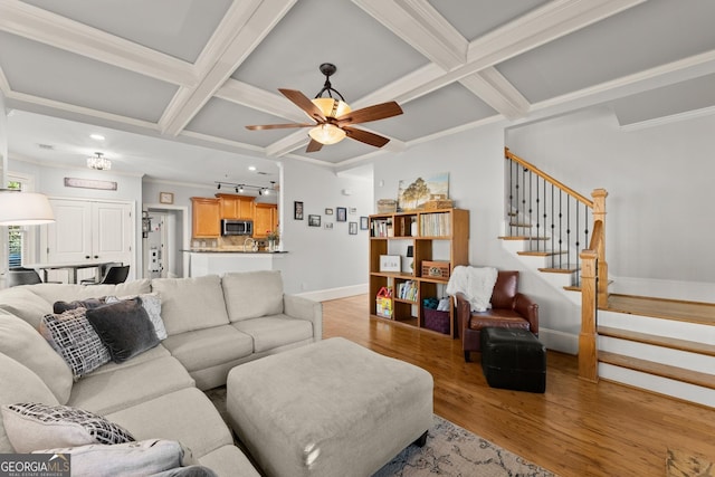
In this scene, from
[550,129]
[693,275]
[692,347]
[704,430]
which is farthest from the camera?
[550,129]

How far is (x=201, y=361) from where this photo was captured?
2275 mm

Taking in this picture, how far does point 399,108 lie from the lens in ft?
7.58

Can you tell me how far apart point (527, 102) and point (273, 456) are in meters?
3.85

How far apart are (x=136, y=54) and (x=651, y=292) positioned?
5715 millimetres

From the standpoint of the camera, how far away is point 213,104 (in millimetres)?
3295

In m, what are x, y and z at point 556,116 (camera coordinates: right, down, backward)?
(2.19, -1.34, -3.33)

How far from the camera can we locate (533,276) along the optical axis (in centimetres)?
352

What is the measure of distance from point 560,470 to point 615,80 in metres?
3.22

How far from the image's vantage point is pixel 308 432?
1.29m

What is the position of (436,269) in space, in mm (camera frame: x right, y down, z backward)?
(1069, 424, -4117)

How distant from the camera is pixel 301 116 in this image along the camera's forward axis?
136 inches

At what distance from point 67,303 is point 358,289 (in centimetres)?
500

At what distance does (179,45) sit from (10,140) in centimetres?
381

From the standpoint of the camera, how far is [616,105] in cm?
304

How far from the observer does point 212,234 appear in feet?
24.8

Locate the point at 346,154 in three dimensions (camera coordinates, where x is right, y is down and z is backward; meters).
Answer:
(-0.18, -1.46, -5.28)

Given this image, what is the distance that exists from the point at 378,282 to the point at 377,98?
2906 mm

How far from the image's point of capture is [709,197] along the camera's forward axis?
326 centimetres

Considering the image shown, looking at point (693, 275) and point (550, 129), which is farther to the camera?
point (550, 129)

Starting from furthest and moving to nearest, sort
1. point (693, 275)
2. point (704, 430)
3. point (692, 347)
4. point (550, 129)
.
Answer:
point (550, 129)
point (693, 275)
point (692, 347)
point (704, 430)

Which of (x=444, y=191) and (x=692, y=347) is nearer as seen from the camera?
(x=692, y=347)

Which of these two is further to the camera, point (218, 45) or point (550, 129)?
point (550, 129)
